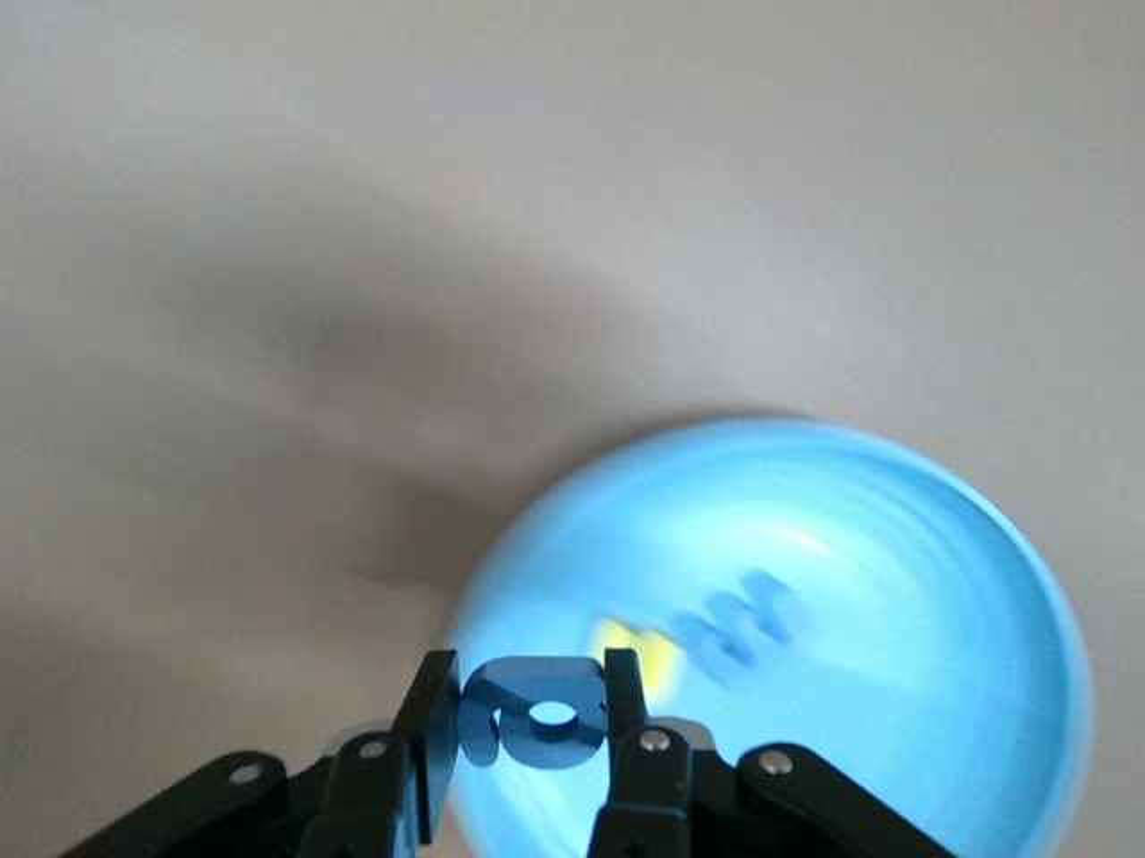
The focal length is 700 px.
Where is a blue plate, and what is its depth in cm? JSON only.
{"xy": [813, 588], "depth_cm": 22.3}
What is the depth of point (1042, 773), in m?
0.21
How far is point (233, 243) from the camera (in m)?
0.21
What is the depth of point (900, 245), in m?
0.21
